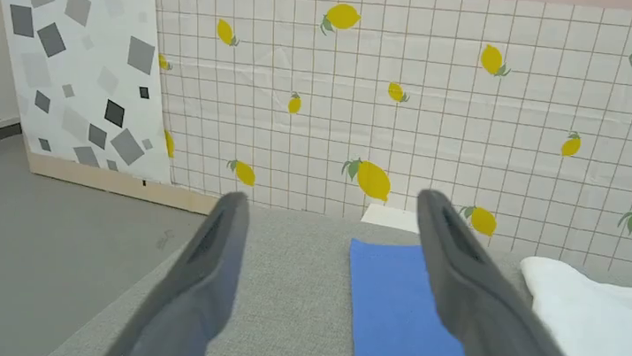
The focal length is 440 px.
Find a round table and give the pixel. no round table in view
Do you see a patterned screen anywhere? yes
